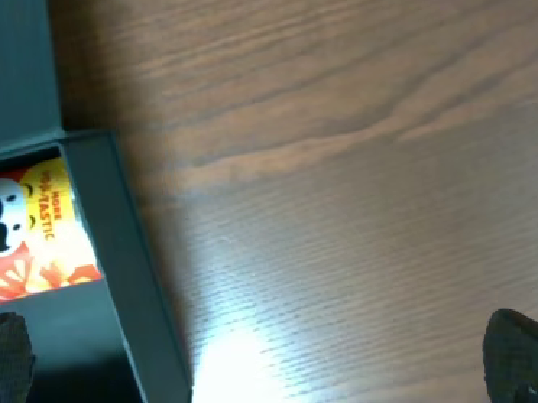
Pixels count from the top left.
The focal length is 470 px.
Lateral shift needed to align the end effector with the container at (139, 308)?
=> Left: 5.9 cm
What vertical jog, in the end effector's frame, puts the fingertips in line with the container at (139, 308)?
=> Down: 9.6 cm
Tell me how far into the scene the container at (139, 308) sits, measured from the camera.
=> 24.8 cm
